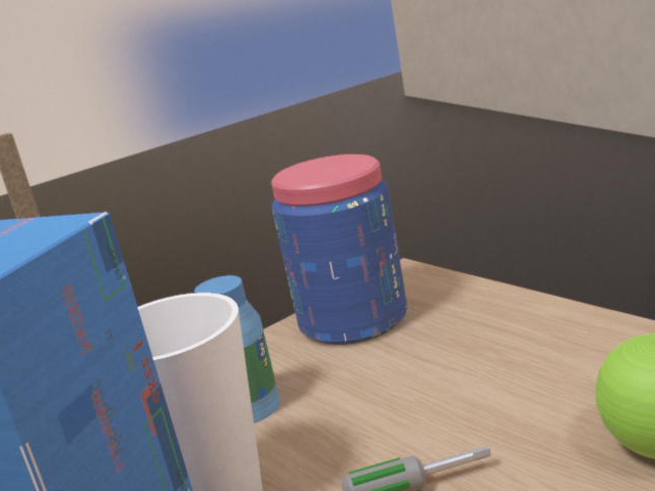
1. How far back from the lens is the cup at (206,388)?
About 0.370 m
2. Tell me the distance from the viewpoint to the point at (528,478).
About 0.396 m
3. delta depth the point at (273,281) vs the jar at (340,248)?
About 1.970 m
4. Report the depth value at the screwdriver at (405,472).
About 0.395 m
